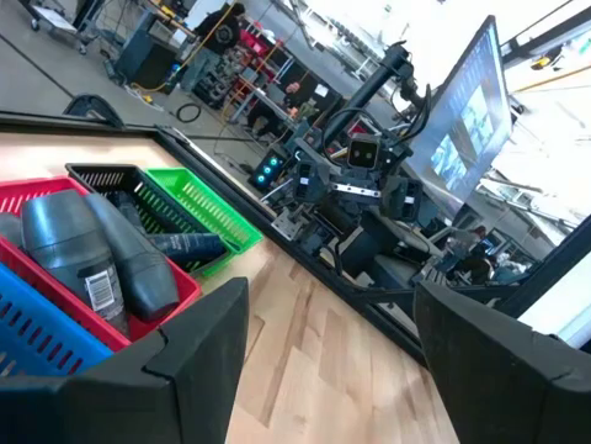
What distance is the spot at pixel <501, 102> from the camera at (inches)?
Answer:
Around 40.8 in.
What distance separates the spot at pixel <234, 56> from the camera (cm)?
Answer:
Around 335.8 cm.
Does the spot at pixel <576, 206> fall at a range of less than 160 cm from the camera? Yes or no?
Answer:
No.
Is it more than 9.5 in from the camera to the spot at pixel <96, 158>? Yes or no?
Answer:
Yes.
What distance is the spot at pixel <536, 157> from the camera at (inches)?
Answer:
Around 132.3 in.
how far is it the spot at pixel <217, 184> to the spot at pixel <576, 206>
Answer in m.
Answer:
Around 3.502 m.
